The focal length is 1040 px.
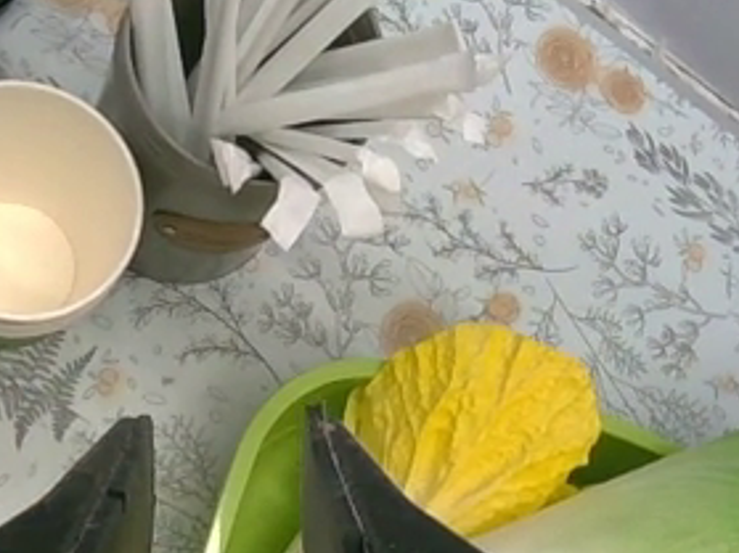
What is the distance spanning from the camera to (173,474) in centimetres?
49.4

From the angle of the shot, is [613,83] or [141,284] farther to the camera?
[613,83]

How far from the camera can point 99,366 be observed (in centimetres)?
49.3

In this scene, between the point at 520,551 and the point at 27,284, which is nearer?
the point at 520,551

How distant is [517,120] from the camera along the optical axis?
2.021 feet

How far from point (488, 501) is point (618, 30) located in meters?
0.35

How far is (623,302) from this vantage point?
2.007 feet

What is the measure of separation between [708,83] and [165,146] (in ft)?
1.38

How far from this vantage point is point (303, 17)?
1.384 feet

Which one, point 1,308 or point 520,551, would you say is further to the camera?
point 1,308

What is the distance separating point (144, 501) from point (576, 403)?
1.084 feet

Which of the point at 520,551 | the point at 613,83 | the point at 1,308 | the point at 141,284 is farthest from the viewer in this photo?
the point at 613,83

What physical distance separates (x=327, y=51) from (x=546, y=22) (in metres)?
0.26

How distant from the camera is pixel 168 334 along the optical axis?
0.51m

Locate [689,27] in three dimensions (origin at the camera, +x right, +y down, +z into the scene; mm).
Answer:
(190, -149, 656)

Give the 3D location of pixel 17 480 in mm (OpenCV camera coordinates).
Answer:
(-164, 95, 466)

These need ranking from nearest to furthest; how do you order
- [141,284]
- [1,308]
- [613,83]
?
[1,308], [141,284], [613,83]

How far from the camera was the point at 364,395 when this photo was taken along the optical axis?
0.46m

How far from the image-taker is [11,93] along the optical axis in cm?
36.8

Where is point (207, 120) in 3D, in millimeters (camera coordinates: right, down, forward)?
(-67, -65, 428)

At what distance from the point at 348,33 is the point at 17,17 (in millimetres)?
200

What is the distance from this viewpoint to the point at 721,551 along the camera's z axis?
416 mm

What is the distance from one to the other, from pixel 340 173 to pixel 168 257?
0.14m
